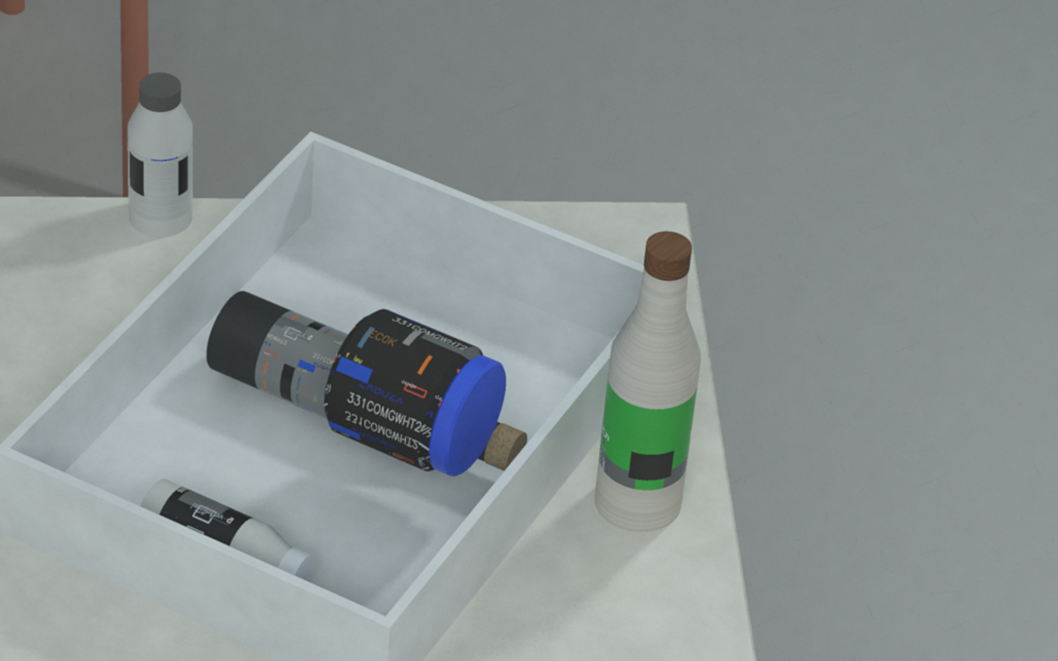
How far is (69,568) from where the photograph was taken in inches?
92.30

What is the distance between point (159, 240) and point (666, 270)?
49.0 cm

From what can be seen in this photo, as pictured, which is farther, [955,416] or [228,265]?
[955,416]

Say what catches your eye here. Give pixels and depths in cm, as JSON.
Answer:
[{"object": "jar", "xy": [414, 393], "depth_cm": 230.9}]

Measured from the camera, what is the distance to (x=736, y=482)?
11.402ft

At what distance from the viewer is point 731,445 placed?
3515 mm

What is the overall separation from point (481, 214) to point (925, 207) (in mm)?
1358

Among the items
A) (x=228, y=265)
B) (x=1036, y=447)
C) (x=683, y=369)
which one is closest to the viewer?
(x=683, y=369)

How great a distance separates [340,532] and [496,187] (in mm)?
1442

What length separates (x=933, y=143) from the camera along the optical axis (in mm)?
3900

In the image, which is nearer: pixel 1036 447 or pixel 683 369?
pixel 683 369

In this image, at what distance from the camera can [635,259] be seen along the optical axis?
8.593 ft

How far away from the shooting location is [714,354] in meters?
3.614

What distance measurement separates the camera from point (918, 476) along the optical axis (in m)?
3.500

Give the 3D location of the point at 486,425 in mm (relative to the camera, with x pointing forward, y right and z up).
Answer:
(2360, -28, -63)

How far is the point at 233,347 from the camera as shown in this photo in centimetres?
244.7

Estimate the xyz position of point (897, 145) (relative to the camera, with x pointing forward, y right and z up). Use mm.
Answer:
(3892, 406, 204)

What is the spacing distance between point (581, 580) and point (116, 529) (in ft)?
1.028
